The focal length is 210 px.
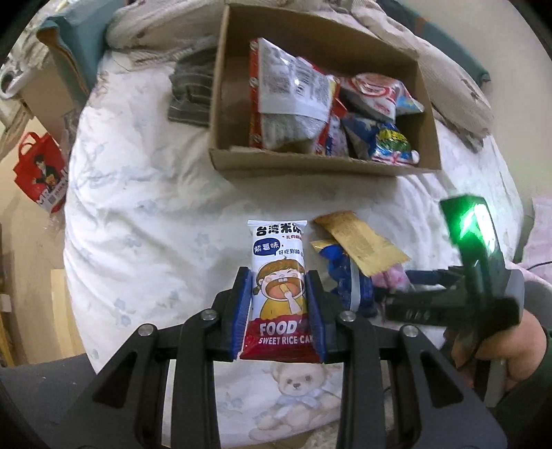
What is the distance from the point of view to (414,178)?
303mm

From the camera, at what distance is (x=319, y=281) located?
0.106 metres

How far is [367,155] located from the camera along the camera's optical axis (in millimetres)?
242

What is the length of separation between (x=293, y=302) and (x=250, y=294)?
23mm

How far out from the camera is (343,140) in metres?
0.259

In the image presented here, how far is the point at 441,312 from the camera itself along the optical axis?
0.110m

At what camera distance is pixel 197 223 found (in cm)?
21.2

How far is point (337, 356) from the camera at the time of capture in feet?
0.210

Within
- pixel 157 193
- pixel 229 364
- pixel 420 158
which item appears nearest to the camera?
pixel 229 364

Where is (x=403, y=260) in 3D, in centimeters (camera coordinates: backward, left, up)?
(-16.7, -11.4, -3.5)

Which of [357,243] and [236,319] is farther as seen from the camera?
[357,243]

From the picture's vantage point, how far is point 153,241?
195 millimetres

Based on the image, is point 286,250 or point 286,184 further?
point 286,184

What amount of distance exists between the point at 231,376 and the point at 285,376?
0.183 ft

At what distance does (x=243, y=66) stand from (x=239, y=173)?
0.160m

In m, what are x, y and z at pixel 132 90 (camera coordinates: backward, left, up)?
(-0.258, 0.258, 0.234)

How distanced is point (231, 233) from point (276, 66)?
163 millimetres
